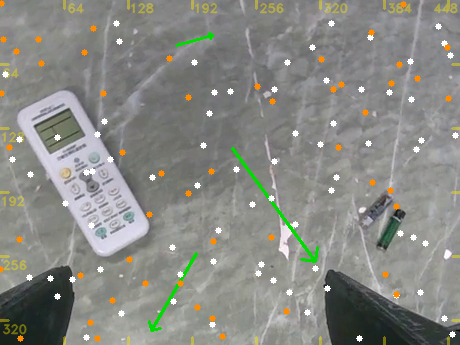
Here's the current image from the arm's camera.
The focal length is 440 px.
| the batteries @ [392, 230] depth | 0.421 m |
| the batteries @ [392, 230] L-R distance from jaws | Right: 0.175 m |
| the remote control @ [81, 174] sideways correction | Left: 0.099 m |
